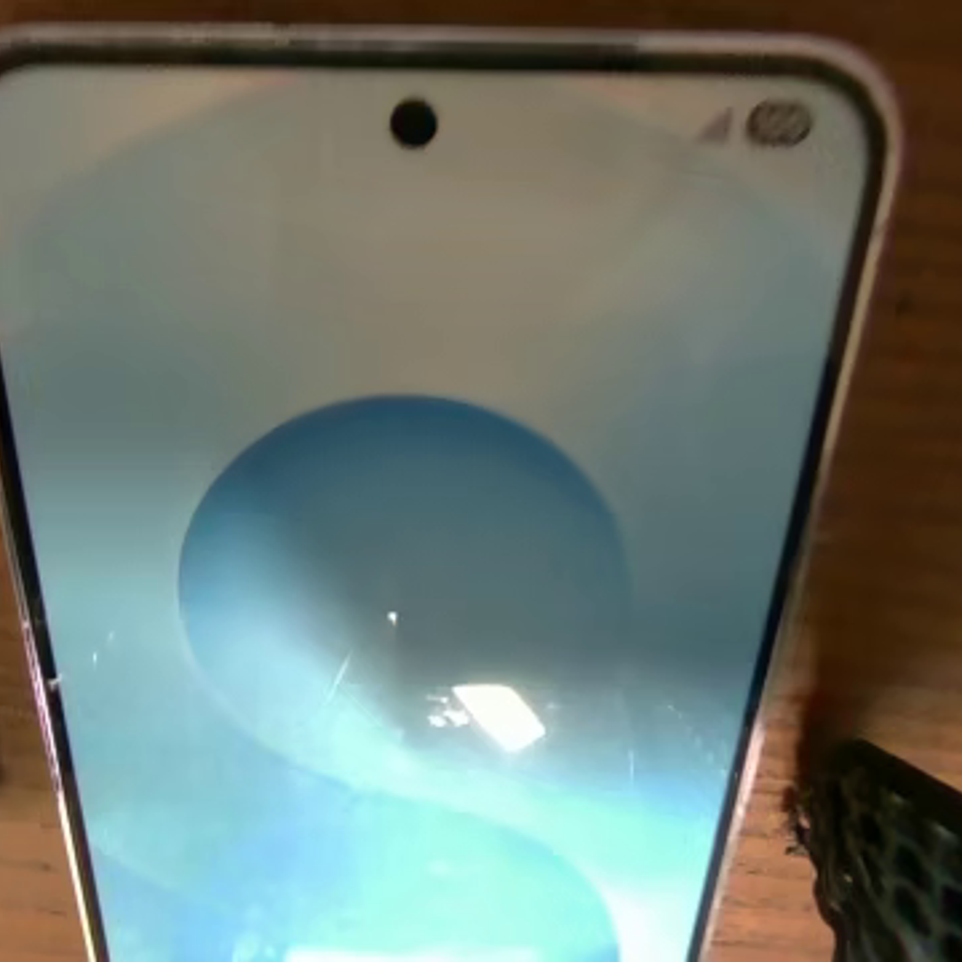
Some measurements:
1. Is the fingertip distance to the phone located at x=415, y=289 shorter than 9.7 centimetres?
yes
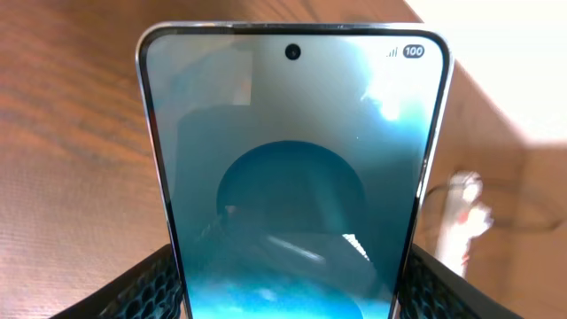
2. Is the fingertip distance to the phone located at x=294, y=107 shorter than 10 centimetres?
yes
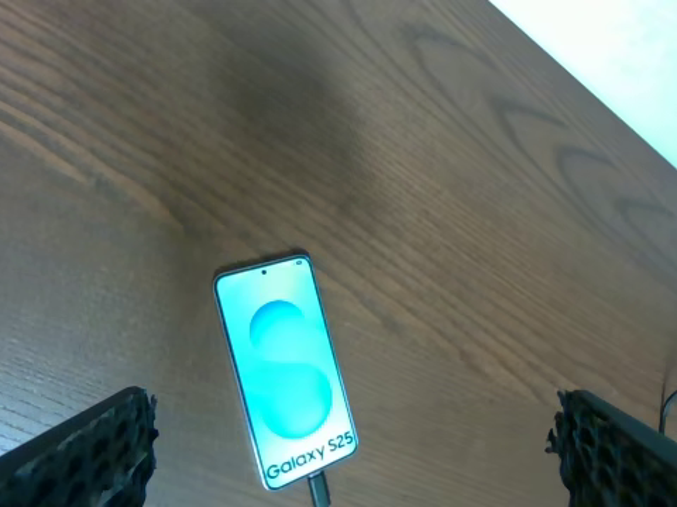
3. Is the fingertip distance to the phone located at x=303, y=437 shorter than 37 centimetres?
yes
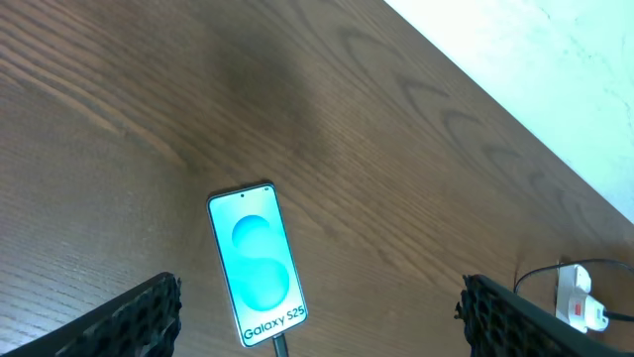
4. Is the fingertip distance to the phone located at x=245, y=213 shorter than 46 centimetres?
yes
